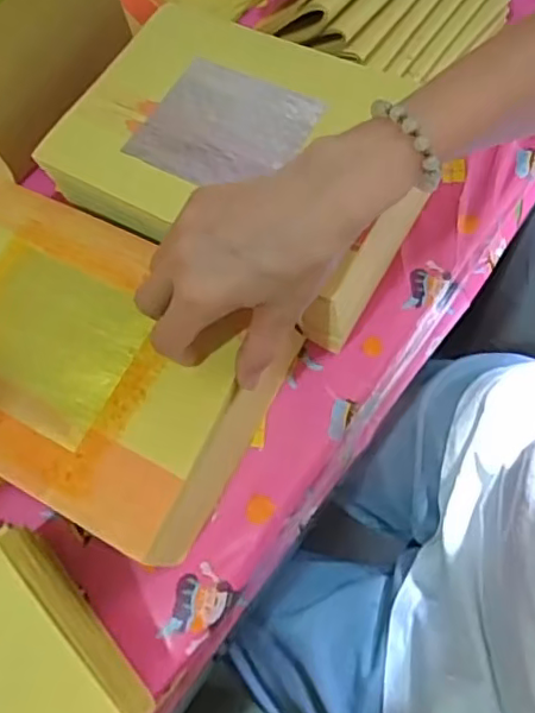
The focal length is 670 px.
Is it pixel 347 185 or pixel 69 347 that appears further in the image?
pixel 69 347

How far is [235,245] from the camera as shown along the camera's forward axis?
32.5cm

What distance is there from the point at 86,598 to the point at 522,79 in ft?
1.267

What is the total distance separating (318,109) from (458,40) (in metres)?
0.153

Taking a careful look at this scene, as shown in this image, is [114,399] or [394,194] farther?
[114,399]

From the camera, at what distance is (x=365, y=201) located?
0.314 metres

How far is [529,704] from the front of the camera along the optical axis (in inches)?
17.36

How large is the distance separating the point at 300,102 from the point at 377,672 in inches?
16.67

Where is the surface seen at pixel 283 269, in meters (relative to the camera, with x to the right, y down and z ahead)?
(0.008, -0.044, 0.324)

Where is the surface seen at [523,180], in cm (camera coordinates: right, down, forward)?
(20.1, -13.9, 50.3)

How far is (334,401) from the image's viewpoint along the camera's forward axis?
0.457 m

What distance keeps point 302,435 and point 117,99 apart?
260 millimetres

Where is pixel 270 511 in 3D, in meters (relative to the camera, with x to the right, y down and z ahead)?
(0.003, 0.090, 0.445)

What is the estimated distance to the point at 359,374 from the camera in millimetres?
463

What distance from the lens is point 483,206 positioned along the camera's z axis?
0.484 meters

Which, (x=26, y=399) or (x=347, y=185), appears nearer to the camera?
(x=347, y=185)

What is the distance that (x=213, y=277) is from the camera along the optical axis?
0.330 meters

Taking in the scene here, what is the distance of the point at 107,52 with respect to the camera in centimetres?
50.1

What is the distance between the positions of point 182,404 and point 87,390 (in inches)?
2.29

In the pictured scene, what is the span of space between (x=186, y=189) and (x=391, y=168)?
0.484 ft

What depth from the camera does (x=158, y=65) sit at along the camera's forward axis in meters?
0.435
